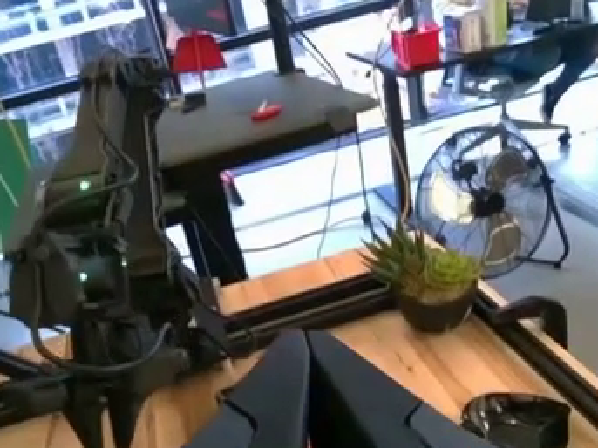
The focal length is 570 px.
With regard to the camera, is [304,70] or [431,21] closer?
[304,70]

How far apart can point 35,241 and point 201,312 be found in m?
0.31

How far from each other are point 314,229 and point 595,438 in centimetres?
245.6

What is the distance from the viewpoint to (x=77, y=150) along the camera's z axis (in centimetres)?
53.8

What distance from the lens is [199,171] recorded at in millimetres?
1089

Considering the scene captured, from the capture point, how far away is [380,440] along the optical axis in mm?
64

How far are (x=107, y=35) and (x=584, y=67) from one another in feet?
8.75

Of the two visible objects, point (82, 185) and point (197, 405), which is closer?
point (82, 185)

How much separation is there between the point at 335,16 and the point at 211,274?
279.6cm

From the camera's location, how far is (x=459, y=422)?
55.3cm

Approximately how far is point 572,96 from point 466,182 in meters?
2.05

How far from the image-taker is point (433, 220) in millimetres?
2285

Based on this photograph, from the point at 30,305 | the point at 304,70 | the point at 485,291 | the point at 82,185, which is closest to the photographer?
the point at 30,305

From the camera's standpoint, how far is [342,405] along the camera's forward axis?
0.07m

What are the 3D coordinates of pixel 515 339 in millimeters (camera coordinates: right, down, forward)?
(238, 128, 638)

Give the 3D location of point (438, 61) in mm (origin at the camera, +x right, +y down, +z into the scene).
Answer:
(546, -638, 2313)

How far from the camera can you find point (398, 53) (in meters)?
2.41

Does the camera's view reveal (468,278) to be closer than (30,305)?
No

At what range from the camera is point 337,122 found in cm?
114.0

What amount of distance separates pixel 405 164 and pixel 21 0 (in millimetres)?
2444

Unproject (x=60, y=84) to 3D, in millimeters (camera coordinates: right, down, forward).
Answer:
(-1494, -870, 3463)

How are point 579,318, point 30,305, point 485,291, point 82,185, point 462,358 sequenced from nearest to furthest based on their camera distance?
point 30,305 → point 82,185 → point 462,358 → point 485,291 → point 579,318

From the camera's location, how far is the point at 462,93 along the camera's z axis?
3.32 metres
